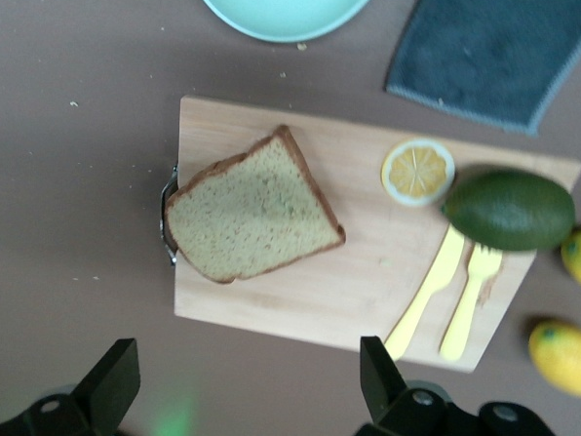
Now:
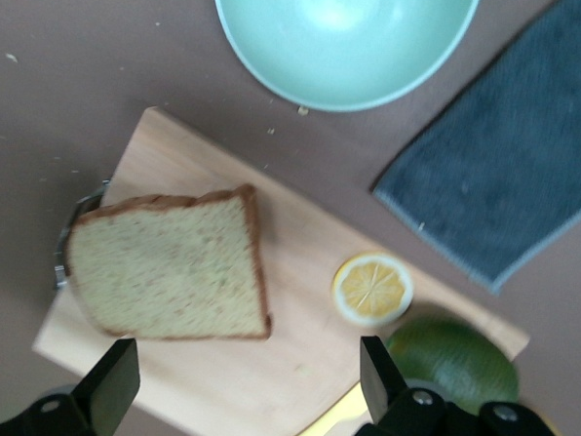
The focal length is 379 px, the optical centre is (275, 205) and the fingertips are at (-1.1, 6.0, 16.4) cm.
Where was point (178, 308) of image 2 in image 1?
[266, 243]
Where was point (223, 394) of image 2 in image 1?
[328, 302]
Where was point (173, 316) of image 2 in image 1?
[264, 251]
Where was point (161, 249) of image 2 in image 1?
[234, 202]
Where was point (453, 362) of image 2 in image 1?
[501, 201]
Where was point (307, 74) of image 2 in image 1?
[292, 14]
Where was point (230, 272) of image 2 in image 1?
[294, 200]
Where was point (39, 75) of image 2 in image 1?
[96, 108]
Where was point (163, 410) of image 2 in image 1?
[286, 331]
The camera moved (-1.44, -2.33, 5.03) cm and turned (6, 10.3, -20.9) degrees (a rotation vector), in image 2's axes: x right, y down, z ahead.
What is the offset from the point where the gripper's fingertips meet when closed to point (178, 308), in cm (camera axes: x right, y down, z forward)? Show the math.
Match in image 1: (266, 243)
Lens distortion: small
Without the rotation = (266, 243) rotated by (-6, -10.3, 20.9) degrees = (177, 266)
Parallax in y = 266 - 308 = -42 px
Pixels from centre = 266 - 205 = 61 px
Depth = (focal length * move down - pixels from centre * move ahead) / parallax = (379 * (-2.33) - 61 * 5.03) / (-42) = (-883.07 - 306.83) / (-42) = -1189.9 / (-42) = 28.3 cm
Right of the camera = (x - centre x) * depth / focal length = (178 - 275) * 28.3 / 379 = -7.2 cm
Down from the camera = (y - centre y) * depth / focal length = (308 - 205) * 28.3 / 379 = 7.7 cm
Offset = (right, down, depth) - fingertips = (-7.2, 7.7, 28.3) - (-1.1, 6.0, 16.4) = (-6.1, 1.7, 11.9) cm
Between the fingers? no
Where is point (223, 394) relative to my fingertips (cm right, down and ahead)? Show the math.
Match in image 1: (328, 302)
Lens distortion: small
Without the rotation = (328, 302) rotated by (-6, -10.3, 20.9) degrees = (215, 345)
Parallax in y = 345 - 394 = -49 px
Pixels from centre = 345 - 205 = 140 px
Depth = (focal length * move down - pixels from centre * move ahead) / parallax = (379 * (-2.33) - 140 * 5.03) / (-49) = (-883.07 - 704.2) / (-49) = -1587.27 / (-49) = 32.4 cm
Right of the camera = (x - centre x) * depth / focal length = (223 - 275) * 32.4 / 379 = -4.4 cm
Down from the camera = (y - centre y) * depth / focal length = (394 - 205) * 32.4 / 379 = 16.2 cm
Offset = (right, down, depth) - fingertips = (-4.4, 16.2, 32.4) - (-1.1, 6.0, 16.4) = (-3.3, 10.2, 16.0) cm
Between the fingers? no
